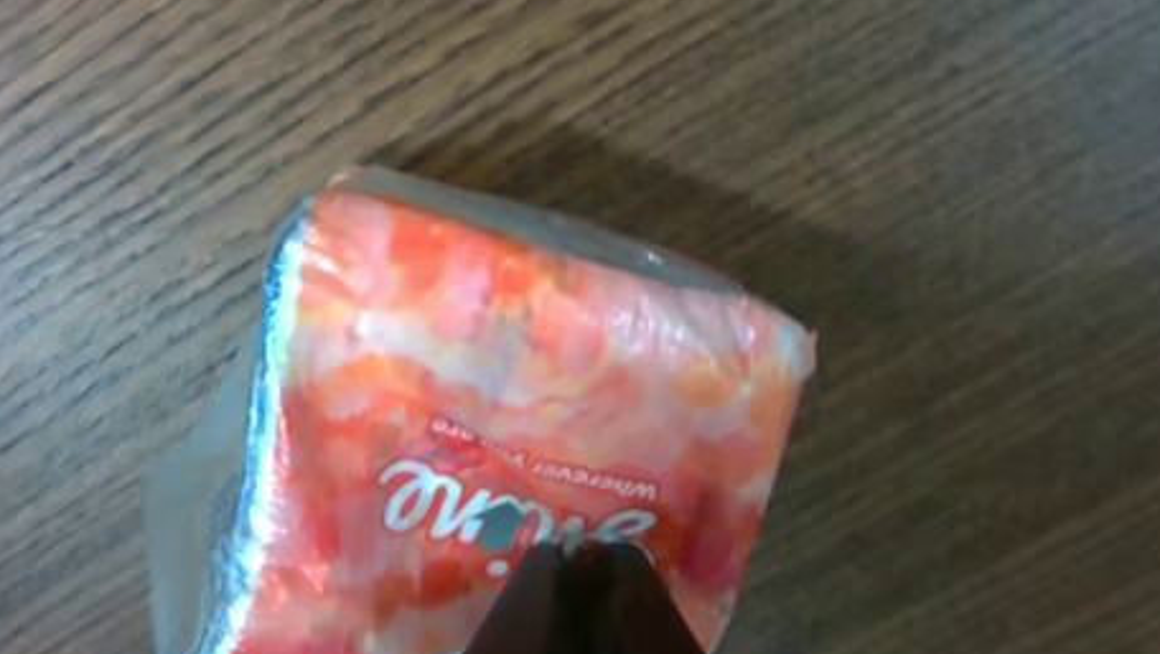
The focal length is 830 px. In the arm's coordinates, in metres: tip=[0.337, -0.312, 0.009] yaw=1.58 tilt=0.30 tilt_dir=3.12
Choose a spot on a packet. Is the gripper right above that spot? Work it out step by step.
Packet: at (512, 385)
Where the gripper would land: (582, 523)
Offset right in the picture ≈ -0.007 m
Offset up in the picture ≈ 0.026 m
Picture right, in the arm's axes = (cos(yaw), sin(yaw)) = (cos(1.58), sin(1.58)) = (-0.009, 1.000)
Picture up, in the arm's axes = (-sin(yaw), cos(yaw)) = (-1.000, -0.009)
Move = offset right × picture right + offset up × picture up = -0.007 × (-0.009, 1.000) + 0.026 × (-1.000, -0.009) = (-0.026, -0.007) m
New position = tip + move = (0.337, -0.312) + (-0.026, -0.007) = (0.311, -0.319) m
Length of the move = √((-0.026)² + (-0.007)²) = 0.027 m
Lined up (within 0.02 m)? 0.027 ≥ 0.02, so no
